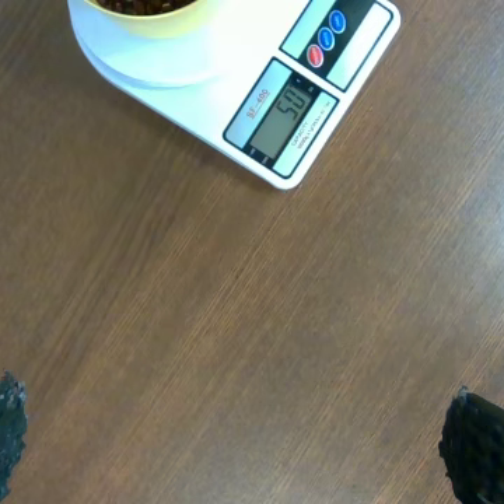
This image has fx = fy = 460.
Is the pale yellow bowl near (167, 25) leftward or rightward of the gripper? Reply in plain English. Aligning the TCP with the pale yellow bowl requires a shift to the left.
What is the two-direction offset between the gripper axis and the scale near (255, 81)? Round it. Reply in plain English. To aim the arm at the scale, jog it 1 cm right and 4 cm up.
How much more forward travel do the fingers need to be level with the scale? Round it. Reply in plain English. The approach depth from the fingertips to the scale is about 26 cm.
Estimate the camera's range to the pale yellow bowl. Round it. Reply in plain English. The camera sees the pale yellow bowl at a depth of 27 cm.
